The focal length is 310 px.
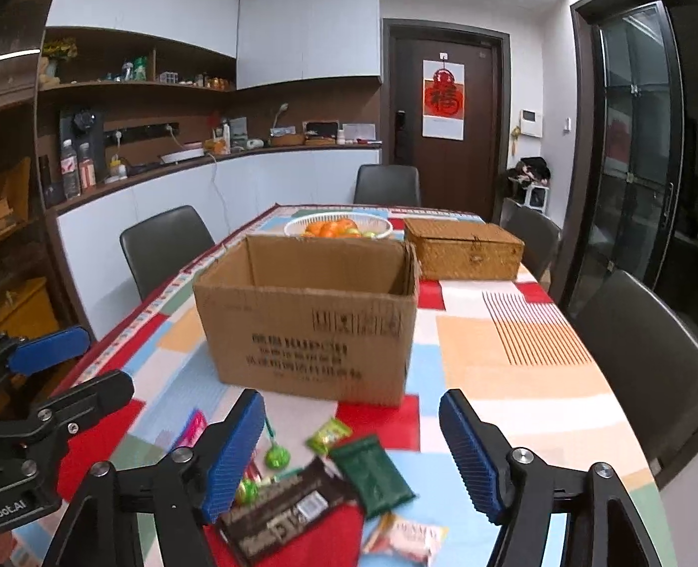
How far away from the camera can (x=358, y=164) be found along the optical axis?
197.4 centimetres

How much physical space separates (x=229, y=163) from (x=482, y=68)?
2063 millimetres

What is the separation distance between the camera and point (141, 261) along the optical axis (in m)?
0.811

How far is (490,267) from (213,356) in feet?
1.846

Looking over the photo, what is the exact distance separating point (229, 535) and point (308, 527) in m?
0.070

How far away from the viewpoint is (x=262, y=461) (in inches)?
10.51

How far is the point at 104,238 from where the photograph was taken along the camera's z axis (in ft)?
2.876

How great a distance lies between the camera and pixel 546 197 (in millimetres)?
1845

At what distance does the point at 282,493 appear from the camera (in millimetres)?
222

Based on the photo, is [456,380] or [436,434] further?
[456,380]

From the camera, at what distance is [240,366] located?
0.339 metres

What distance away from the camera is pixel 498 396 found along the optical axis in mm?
340

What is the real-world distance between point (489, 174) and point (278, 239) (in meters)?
2.401

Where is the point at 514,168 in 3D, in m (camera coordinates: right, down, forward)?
(1.241, -0.898, 1.981)

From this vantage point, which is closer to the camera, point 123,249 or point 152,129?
point 123,249

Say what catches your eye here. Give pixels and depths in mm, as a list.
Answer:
- dark green packet (373, 470): 251 mm
- open cardboard box (308, 315): 284 mm
- green lollipop (278, 458): 253 mm
- patchwork cloth (508, 365): 389 mm
- dark chocolate bar (288, 510): 207 mm
- lidded wicker box (463, 255): 609 mm

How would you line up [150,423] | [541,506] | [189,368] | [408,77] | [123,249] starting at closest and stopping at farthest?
1. [541,506]
2. [150,423]
3. [189,368]
4. [123,249]
5. [408,77]

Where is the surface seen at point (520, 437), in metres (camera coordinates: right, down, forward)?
(0.195, 0.170, 0.278)
